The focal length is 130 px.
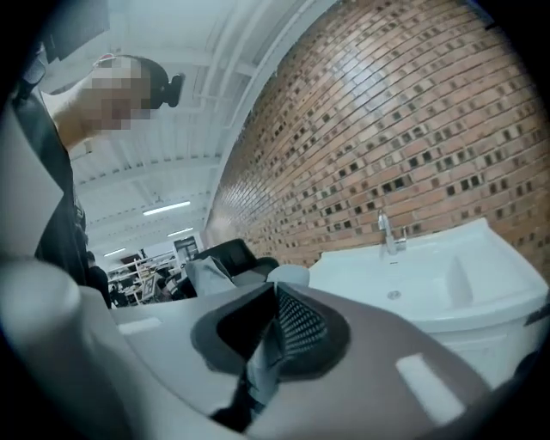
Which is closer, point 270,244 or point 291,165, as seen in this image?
point 291,165

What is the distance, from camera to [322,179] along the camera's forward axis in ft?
2.739

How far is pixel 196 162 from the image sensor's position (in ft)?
6.976

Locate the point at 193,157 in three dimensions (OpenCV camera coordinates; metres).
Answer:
(-1.587, -1.175, 2.091)

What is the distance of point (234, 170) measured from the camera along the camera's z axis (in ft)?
6.100

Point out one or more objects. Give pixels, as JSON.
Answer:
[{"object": "cloth", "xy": [262, 349]}]

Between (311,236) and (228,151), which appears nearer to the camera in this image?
(311,236)

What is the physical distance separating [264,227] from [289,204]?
0.568 meters

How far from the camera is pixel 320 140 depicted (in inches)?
29.70

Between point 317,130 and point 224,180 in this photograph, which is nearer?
point 317,130

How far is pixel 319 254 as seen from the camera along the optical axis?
1.025 meters

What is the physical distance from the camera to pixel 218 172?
241.6 centimetres

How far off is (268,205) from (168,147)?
6.308ft

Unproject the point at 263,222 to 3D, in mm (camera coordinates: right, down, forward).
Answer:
(-170, 33, 1582)

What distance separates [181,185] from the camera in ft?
8.995

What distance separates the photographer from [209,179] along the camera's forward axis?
3.062m

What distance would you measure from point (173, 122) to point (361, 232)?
7.819 ft

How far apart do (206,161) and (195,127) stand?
823 mm
